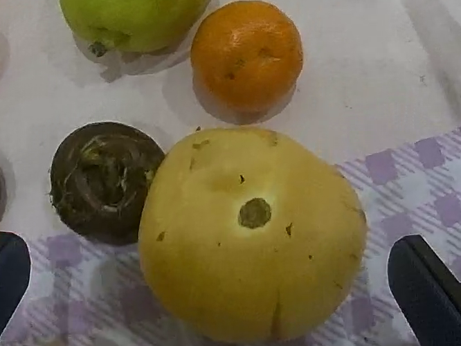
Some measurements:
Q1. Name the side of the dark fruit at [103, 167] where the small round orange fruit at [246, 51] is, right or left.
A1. Right.

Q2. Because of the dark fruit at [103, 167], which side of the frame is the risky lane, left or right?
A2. Left.

